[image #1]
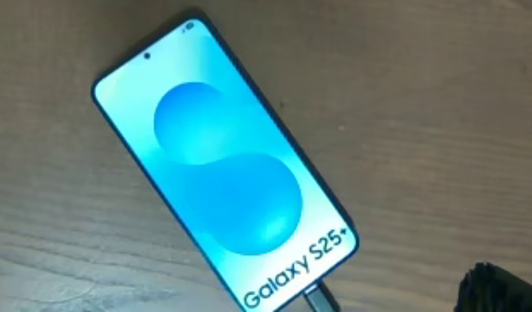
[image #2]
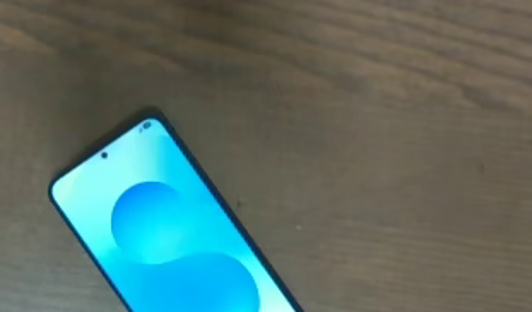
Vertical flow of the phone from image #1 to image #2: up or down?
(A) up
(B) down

(B)

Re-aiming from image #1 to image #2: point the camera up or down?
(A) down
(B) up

(B)

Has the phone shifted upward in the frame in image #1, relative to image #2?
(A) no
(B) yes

(B)

